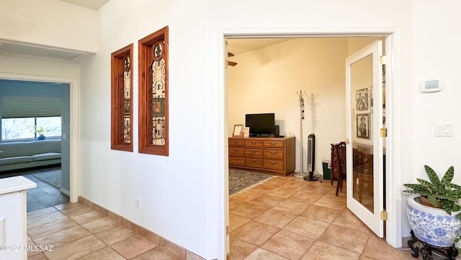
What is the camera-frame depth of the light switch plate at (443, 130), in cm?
207.0
